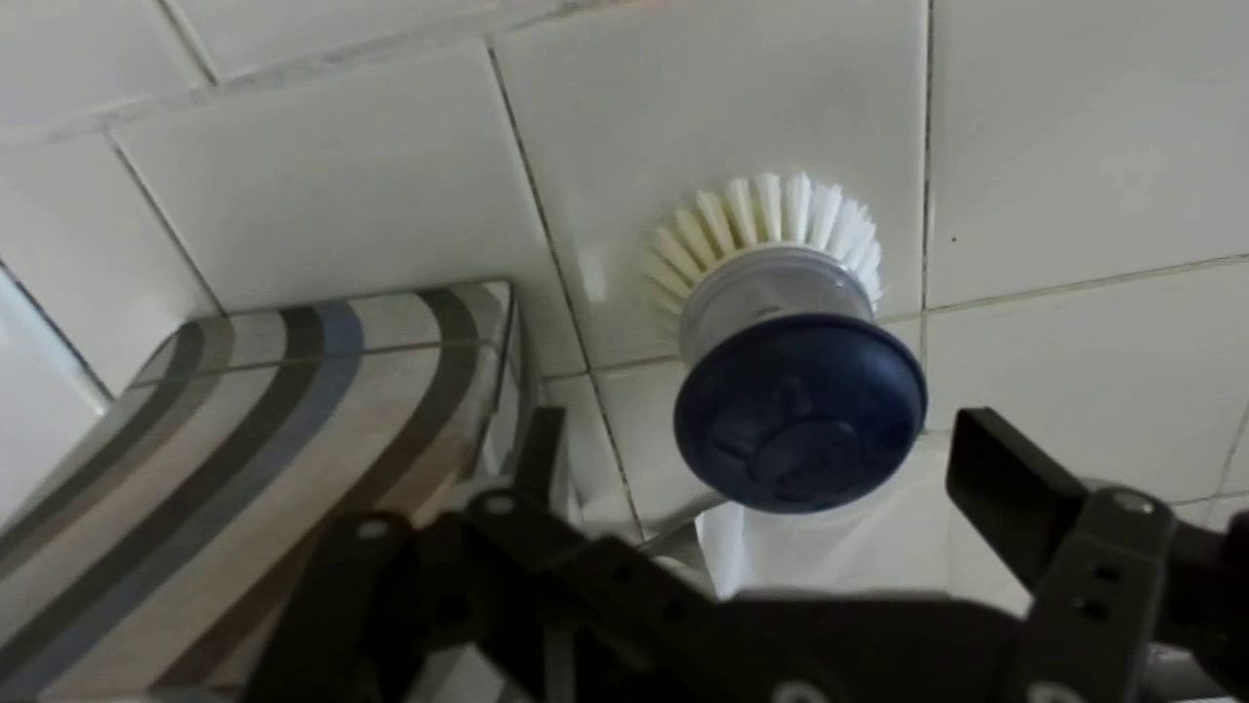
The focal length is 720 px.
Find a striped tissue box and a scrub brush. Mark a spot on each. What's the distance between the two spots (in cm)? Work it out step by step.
Striped tissue box: pixel (309, 413), depth ≈ 18.3 cm
Scrub brush: pixel (795, 213), depth ≈ 20.8 cm
Gap across the image ≈ 14.2 cm
Depth gap = 20.8 - 18.3 = 2.5 cm
Straight-line distance = sqrt(gap across the image^2 + depth gap^2) = sqrt(14.2^2 + 2.5^2) = 14.4 cm
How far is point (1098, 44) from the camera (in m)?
0.183
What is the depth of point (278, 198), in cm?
20.9
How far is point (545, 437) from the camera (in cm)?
14.0
